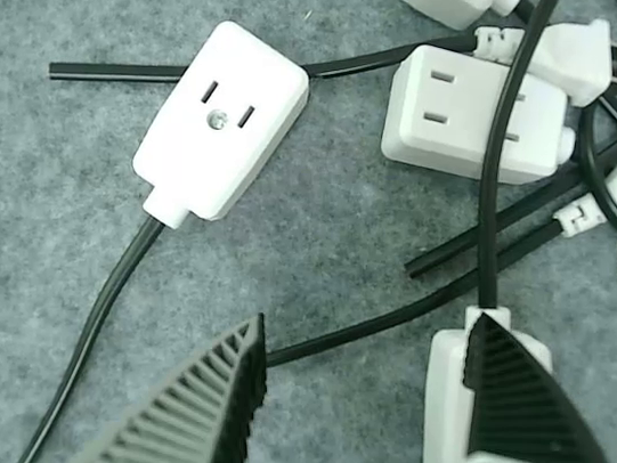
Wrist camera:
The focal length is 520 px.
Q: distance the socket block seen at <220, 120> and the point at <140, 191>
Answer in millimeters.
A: ~29 mm
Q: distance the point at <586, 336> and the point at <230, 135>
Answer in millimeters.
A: ~107 mm
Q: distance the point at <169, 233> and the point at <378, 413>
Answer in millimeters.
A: ~72 mm
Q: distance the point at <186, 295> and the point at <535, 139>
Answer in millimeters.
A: ~95 mm
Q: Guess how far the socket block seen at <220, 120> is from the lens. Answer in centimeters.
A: ~12.0 cm
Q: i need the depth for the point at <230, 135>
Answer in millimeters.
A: ~119 mm
